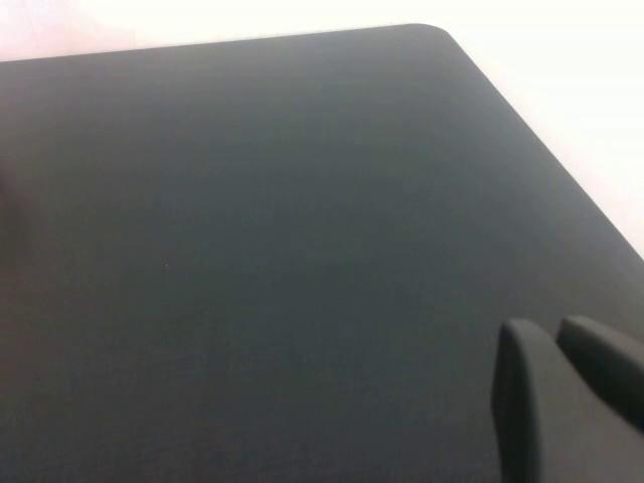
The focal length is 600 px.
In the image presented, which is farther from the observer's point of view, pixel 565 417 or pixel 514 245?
pixel 514 245

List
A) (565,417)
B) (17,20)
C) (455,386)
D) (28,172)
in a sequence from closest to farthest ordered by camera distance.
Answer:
(565,417), (455,386), (28,172), (17,20)

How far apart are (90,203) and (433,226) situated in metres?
0.21

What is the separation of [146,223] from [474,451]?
0.734ft

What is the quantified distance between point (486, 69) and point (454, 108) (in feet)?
0.41

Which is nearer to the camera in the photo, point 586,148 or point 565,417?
point 565,417

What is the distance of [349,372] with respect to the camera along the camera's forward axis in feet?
0.95

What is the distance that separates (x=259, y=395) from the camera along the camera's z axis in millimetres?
279

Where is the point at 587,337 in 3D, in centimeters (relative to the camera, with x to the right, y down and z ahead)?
(4.7, 1.5, 10.6)

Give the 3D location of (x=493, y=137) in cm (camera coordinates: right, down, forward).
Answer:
(13.5, -8.3, 45.6)

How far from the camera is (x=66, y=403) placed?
0.28 m

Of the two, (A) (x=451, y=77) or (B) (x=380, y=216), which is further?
(A) (x=451, y=77)

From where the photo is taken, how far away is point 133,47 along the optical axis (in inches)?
23.03

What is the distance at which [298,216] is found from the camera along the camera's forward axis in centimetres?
37.6

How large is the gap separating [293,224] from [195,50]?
0.26m

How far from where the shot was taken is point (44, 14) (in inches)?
21.77

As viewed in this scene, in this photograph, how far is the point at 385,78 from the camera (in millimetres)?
522

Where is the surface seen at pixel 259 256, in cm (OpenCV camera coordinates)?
(-3.1, 0.4, 34.8)

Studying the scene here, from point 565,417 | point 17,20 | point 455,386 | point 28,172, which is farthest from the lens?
point 17,20

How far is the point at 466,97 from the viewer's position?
503mm

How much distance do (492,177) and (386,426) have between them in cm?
21.3

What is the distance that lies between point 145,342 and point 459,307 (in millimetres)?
163

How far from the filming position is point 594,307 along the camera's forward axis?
0.33 metres
